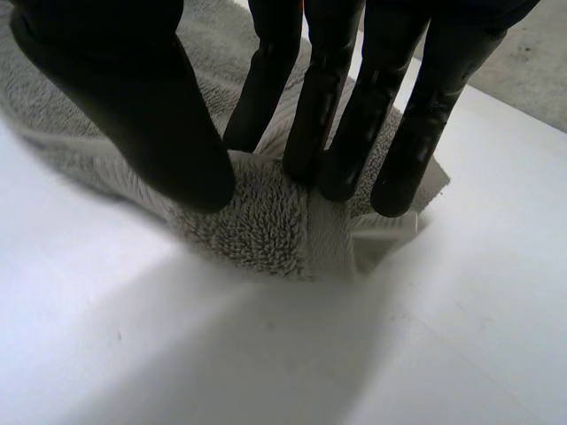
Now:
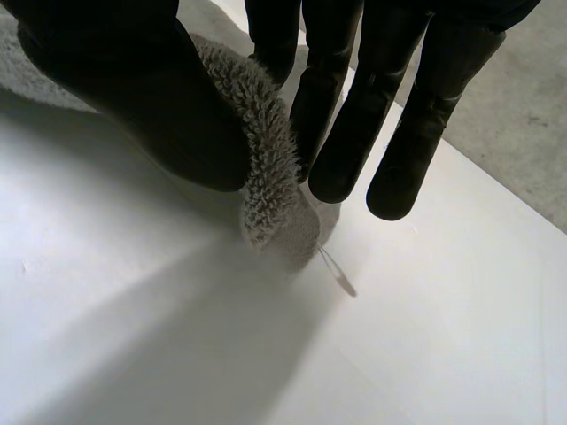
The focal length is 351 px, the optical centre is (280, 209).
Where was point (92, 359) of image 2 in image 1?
out of view
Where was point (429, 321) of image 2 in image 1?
out of view
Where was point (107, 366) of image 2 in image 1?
out of view
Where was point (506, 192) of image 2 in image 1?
out of view
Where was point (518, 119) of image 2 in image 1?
out of view
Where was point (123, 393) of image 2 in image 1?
out of view
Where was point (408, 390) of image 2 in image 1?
out of view
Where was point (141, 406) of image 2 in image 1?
out of view
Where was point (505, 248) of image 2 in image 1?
out of view
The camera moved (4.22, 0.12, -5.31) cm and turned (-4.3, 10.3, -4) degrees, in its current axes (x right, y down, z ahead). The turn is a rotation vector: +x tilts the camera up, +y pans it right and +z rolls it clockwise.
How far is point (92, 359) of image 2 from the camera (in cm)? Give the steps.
Match in image 1: out of view, so can't triangulate
Estimated depth: about 14.5 cm
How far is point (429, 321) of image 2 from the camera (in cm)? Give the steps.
Match in image 1: out of view, so can't triangulate
Estimated depth: about 25.9 cm
